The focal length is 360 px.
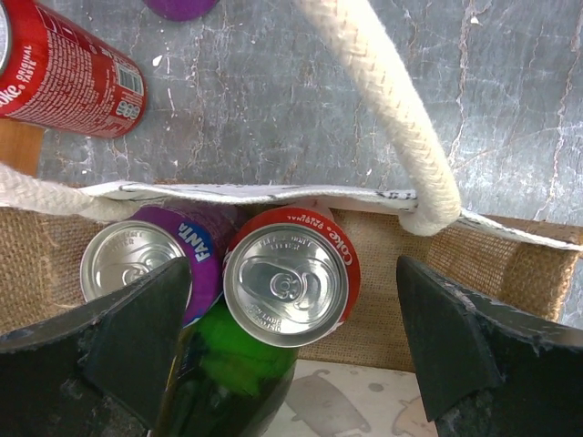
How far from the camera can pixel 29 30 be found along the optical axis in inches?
6.43

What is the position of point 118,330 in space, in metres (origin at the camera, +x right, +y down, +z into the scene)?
(-0.045, 0.028, 0.089)

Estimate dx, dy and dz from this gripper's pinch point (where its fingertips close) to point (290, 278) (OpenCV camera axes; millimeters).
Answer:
(-1, 6, 2)

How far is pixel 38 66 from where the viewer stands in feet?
0.553

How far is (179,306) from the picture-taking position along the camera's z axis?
0.134 meters

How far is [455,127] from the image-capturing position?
246 mm

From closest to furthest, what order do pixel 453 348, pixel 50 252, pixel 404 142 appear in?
pixel 404 142
pixel 453 348
pixel 50 252

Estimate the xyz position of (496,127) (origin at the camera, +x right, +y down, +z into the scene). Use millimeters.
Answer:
(138, -63, 243)

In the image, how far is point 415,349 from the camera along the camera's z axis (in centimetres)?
12.4

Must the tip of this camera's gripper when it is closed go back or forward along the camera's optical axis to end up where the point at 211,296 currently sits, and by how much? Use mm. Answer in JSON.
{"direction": "forward", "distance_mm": 20}

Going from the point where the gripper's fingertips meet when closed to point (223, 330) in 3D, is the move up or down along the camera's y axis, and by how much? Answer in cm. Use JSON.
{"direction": "down", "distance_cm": 3.8}

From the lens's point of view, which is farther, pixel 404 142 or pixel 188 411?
pixel 188 411

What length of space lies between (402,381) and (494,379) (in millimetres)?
181

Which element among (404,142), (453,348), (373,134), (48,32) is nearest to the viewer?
(404,142)

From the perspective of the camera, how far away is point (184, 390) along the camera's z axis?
0.157m

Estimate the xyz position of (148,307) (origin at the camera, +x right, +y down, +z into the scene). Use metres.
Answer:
(-0.045, 0.027, 0.107)

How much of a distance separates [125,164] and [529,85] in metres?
0.298

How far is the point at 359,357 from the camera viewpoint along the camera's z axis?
10.53 inches

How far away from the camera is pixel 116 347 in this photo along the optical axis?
0.286 feet

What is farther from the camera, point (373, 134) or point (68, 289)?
point (373, 134)

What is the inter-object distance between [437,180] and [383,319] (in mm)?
203

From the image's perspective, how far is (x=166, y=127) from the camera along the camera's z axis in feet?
0.882

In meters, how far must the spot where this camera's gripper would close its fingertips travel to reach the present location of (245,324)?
0.034

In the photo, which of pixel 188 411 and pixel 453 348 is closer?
pixel 453 348

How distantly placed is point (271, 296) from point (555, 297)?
0.328 ft

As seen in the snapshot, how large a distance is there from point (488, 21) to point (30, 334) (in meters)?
0.293
